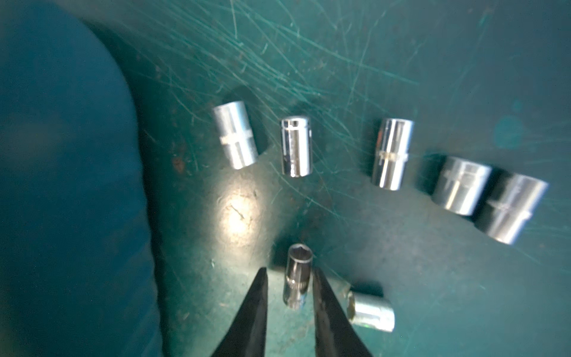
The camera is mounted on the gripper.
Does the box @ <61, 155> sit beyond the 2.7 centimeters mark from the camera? Yes.
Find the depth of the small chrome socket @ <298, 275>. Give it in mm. Around 90 millimeters.
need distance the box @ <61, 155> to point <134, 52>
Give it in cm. About 4.8 centimeters.
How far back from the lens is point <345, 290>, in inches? Its depth is about 4.1 inches.
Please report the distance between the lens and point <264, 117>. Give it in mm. It's about 85 millimeters away.
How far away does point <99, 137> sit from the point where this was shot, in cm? 6.5 centimeters, roughly.
